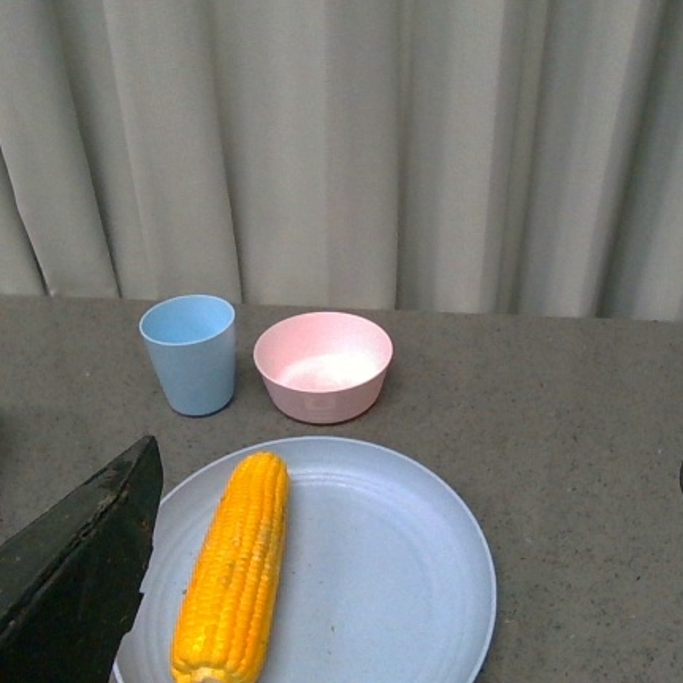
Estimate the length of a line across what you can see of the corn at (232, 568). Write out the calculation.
Actual size: about 4.7 cm
Edge pixels: (197, 561), (277, 578)
Apparent size = sqrt((277 - 197)^2 + (578 - 561)^2) = 82 px
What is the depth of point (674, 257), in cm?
65.6
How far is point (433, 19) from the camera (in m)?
0.573
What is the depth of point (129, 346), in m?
0.642
